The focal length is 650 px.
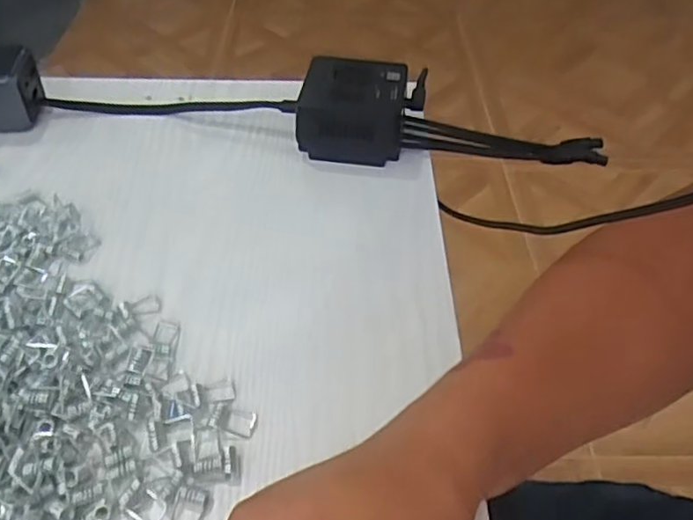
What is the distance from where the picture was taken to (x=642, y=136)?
1737mm

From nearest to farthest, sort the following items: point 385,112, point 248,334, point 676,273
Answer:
point 676,273, point 248,334, point 385,112

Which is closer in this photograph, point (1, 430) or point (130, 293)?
point (1, 430)

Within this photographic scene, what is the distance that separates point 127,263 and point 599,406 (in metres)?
0.287

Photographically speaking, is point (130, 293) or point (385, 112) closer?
point (130, 293)

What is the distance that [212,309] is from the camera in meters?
0.397

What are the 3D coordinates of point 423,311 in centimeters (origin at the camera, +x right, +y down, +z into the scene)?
(4.7, 3.0, 40.5)

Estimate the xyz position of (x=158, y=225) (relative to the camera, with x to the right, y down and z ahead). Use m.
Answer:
(-0.129, -0.025, 0.447)

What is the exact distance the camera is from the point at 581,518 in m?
0.466

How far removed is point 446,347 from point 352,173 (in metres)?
0.165

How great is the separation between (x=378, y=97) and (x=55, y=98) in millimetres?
267

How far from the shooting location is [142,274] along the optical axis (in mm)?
411

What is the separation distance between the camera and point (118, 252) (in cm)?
42.7

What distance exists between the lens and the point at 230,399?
354 mm

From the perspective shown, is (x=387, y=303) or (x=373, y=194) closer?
(x=387, y=303)

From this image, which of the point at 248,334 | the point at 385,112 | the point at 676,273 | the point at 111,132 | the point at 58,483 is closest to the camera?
the point at 58,483

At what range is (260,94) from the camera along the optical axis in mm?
568

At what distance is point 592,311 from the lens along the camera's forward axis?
341 millimetres

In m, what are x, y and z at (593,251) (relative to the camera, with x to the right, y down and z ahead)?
(0.136, -0.006, 0.360)

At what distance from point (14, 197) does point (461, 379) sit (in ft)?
1.104

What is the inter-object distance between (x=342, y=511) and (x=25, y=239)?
0.297m

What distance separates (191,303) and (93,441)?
0.095 metres

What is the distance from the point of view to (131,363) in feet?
1.196
